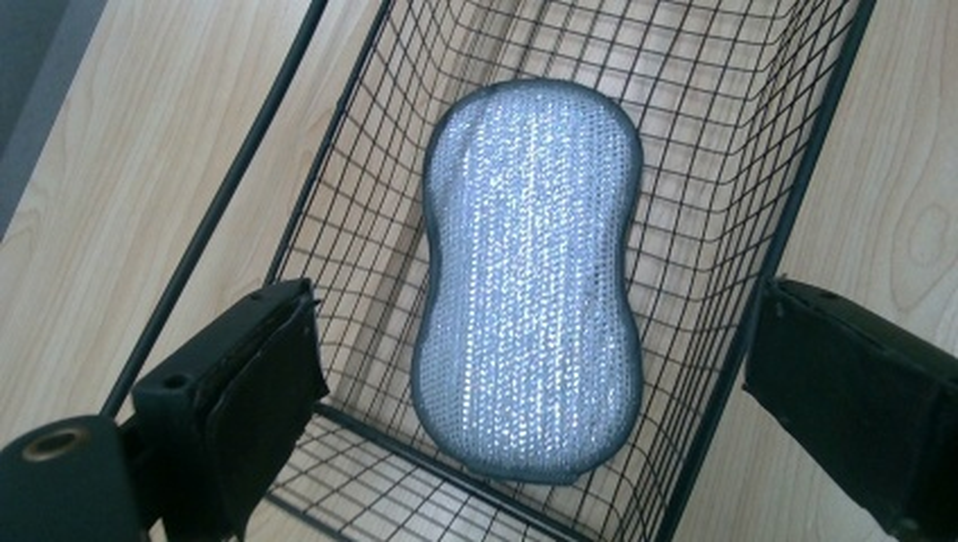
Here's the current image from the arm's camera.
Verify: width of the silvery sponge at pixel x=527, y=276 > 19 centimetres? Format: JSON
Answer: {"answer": false}
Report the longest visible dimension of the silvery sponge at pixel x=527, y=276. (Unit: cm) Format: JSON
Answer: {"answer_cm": 17.3}
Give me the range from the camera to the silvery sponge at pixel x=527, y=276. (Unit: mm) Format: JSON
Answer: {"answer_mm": 205}
